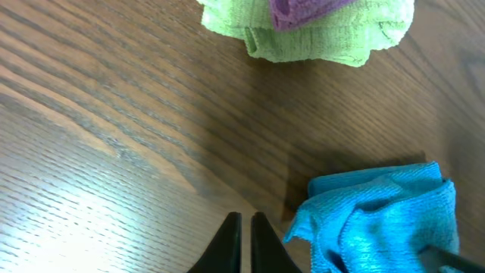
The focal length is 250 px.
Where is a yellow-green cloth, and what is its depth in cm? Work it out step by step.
Position in the image: (366, 26)
Edges: (220, 33), (405, 33)
Size in the image = 405 - 220 = 185 px
True size ≈ 15.2 cm
Depth = focal length · true size / size in the image = 250 · 15.2 / 185 = 20.5 cm
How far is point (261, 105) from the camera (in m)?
0.205
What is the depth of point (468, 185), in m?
0.270
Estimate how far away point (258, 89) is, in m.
0.205
